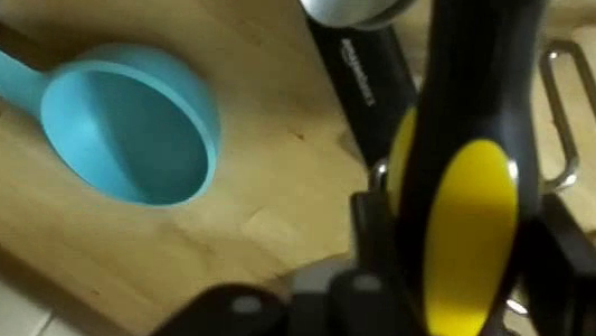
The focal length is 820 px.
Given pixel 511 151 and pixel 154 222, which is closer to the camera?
pixel 511 151

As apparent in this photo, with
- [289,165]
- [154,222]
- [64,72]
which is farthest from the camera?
[154,222]

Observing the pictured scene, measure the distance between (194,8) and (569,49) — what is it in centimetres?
13.2

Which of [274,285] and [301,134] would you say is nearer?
[301,134]

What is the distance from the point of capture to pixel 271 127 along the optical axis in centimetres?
32.6

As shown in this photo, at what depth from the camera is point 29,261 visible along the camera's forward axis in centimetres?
46.3

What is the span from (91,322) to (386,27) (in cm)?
30.3

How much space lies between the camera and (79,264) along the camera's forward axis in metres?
0.45

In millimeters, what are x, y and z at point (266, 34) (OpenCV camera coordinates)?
(-11, -48, 296)

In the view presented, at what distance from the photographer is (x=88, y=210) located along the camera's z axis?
40.9cm

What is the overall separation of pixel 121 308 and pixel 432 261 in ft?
1.10

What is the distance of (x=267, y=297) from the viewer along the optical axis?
12.2cm

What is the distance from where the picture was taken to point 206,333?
0.11m

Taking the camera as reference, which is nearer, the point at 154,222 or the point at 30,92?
the point at 30,92

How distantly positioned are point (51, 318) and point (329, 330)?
18.52 inches

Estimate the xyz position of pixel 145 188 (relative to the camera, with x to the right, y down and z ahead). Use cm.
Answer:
(-6.3, 0.9, 34.1)

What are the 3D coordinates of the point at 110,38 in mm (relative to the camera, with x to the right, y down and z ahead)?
(-74, -51, 324)

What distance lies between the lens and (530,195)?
0.512 feet

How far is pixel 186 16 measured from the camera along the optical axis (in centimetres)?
30.4

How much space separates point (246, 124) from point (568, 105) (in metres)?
0.12

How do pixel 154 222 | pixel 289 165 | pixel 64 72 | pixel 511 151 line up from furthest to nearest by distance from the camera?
pixel 154 222, pixel 289 165, pixel 64 72, pixel 511 151

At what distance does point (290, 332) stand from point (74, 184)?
0.30 metres

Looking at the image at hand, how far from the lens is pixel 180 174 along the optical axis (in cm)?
33.2
